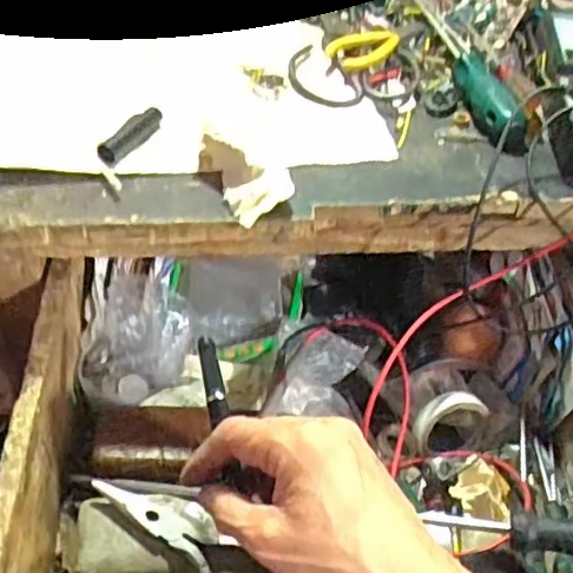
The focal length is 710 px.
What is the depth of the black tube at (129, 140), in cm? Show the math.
Edges: (100, 160), (160, 110)
Physical size ≈ 5.2 cm
Size in pixels = sqrt((160 - 100)^2 + (160 - 110)^2) = 78 px
Depth = focal length * physical size / size in pixels = 710 * 5.2 / 78 = 47.3 cm
